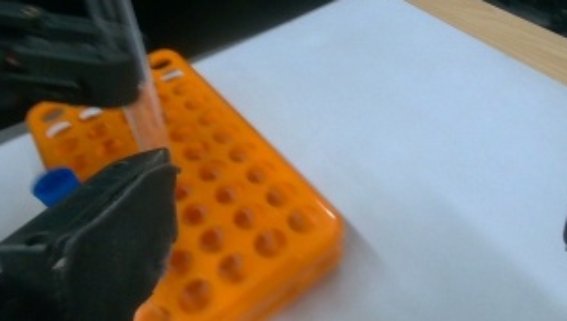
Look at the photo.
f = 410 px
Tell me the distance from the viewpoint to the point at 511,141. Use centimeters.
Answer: approximately 30.0 centimeters
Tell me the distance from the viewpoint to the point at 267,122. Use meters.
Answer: approximately 0.358 meters
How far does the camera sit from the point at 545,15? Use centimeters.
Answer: approximately 131.4 centimeters
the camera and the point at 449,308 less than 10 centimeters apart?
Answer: no
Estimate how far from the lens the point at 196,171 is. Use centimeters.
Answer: approximately 26.5 centimeters
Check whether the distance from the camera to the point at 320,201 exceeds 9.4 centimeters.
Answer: yes
